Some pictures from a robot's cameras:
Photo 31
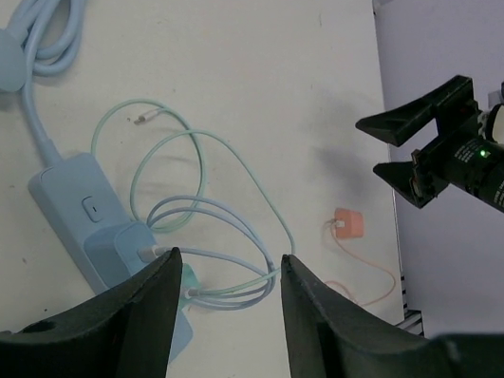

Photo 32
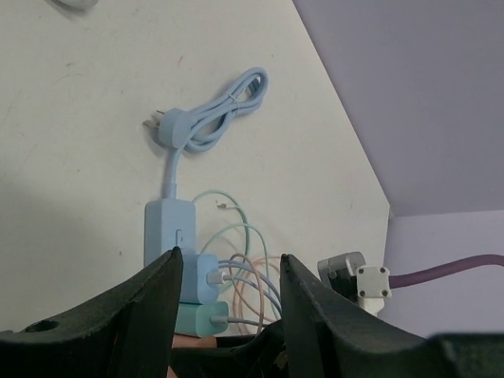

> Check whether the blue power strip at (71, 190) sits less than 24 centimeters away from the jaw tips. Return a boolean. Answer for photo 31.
true
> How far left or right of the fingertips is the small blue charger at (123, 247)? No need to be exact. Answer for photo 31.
left: 7 centimeters
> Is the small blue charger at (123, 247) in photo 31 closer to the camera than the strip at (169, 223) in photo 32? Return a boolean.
true
